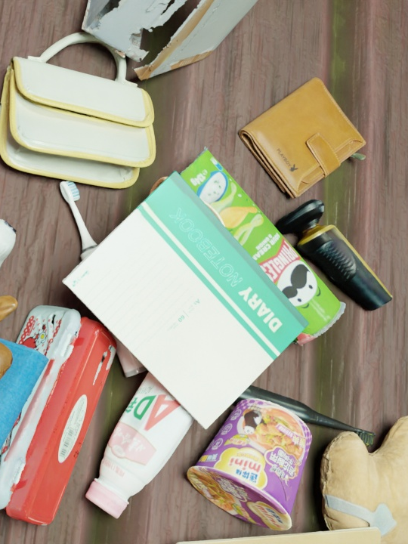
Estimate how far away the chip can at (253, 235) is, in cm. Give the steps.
Opposite edges: (185, 168), (329, 329)
Actual size across the view ≈ 24.0 cm
Size in the image = √((329 - 185)² + (329 - 168)²) = 216 px
Focal length ≈ 690 px
Distance = focal length · actual size / size in the image = 690 · 24.0 / 216 = 76.7 cm
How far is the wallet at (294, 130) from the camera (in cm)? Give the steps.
Opposite edges: (263, 167), (342, 110)
Actual size across the view ≈ 11.9 cm
Size in the image = √((342 - 263)² + (167 - 110)²) = 97 px
Distance = focal length · actual size / size in the image = 690 · 11.9 / 97 = 84.6 cm
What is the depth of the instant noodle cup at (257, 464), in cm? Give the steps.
Opposite edges: (284, 408), (231, 515)
Actual size across the view ≈ 12.2 cm
Size in the image = √((284 - 231)² + (515 - 408)²) = 119 px
Distance = focal length · actual size / size in the image = 690 · 12.2 / 119 = 70.7 cm
